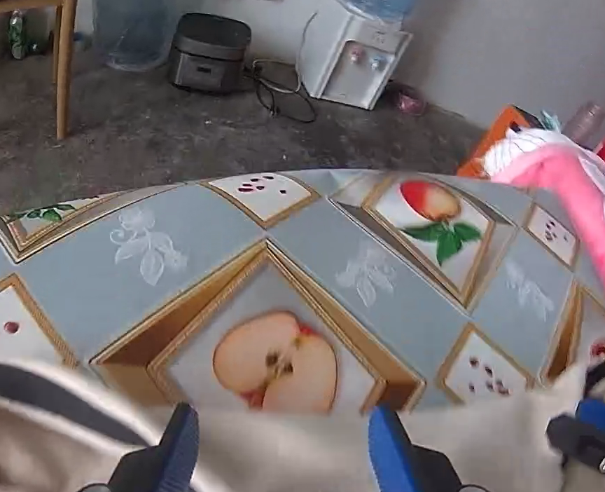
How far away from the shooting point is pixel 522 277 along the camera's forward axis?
1.061 ft

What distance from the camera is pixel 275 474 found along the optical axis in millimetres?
142

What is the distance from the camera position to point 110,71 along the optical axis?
119.0 cm

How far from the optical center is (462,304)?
0.289 m

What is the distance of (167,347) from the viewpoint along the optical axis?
197 millimetres

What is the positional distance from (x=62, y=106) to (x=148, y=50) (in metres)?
0.472

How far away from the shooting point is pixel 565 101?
5.956 ft

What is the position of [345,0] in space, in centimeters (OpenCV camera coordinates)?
(15.8, -86.2, 132.5)

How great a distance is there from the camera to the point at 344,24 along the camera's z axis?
4.300ft

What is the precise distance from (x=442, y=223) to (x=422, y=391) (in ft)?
0.502

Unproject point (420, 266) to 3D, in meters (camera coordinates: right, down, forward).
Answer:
(0.085, 0.013, 0.303)

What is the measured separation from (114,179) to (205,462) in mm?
881

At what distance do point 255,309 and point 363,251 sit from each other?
0.097 meters

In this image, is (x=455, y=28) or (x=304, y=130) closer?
(x=304, y=130)

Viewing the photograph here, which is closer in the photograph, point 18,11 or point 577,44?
point 18,11

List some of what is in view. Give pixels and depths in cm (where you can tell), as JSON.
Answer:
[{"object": "rice cooker", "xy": [209, 54], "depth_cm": 112.6}, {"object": "fruit-print tablecloth", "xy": [279, 261], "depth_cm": 26.0}, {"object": "water dispenser", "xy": [359, 57]}, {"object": "black trim strip", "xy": [57, 399], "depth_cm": 13.6}]

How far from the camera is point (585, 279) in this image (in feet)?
1.129

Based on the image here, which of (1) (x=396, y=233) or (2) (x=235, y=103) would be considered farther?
(2) (x=235, y=103)
